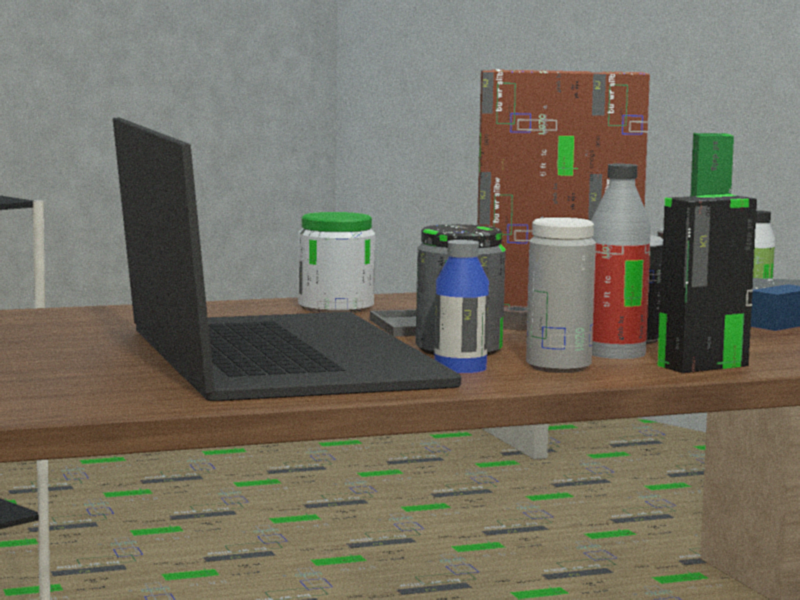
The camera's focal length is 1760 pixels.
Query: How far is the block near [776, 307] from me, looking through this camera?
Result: Judging by eye, the block near [776, 307] is 6.4 feet from the camera.
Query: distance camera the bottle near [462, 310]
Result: The depth of the bottle near [462, 310] is 5.5 feet.
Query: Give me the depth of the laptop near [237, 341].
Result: The camera is separated from the laptop near [237, 341] by 5.8 feet.
